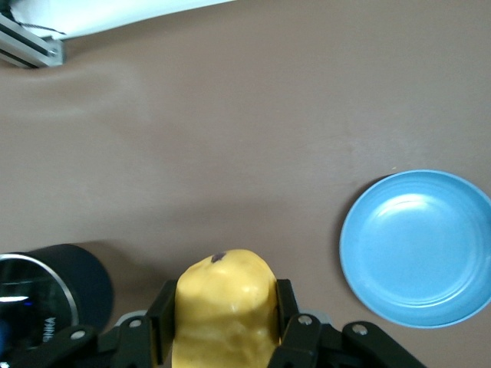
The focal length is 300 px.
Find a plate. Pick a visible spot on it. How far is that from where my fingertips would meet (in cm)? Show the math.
Where the fingertips would meet: at (227, 293), depth ≈ 16.4 cm
Plate: at (415, 247), depth ≈ 38.2 cm
Ahead = object depth - fingertip depth = 38.2 - 16.4 = 21.8 cm
Right of the fingertips ≈ 22.8 cm
Down from the fingertips ≈ 2.1 cm
Total distance = √(ahead² + right² + down²) = √(21.8² + 22.8² + 2.1²) = 31.6 cm
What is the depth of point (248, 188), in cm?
41.6
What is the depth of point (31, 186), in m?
0.46
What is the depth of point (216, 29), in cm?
42.2
